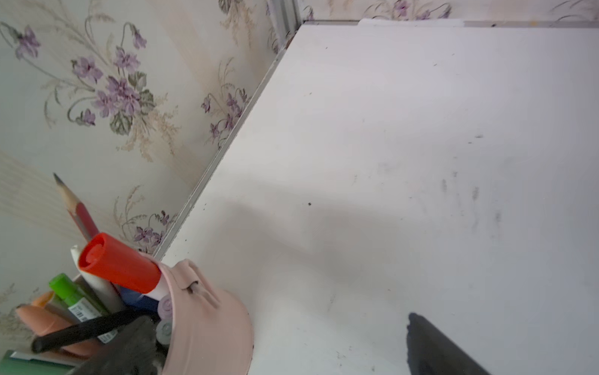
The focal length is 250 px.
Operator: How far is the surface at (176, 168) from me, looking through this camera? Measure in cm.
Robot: 32.9 centimeters, roughly.
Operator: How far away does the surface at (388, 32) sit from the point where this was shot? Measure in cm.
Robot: Depth: 39.0 centimeters.
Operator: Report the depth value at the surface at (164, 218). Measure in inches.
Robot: It's roughly 12.8 inches from the lens.
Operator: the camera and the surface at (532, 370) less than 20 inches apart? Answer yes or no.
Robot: yes
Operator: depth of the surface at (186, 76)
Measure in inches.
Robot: It's 12.4 inches away.
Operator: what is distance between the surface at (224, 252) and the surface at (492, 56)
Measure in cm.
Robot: ~38.8 centimeters
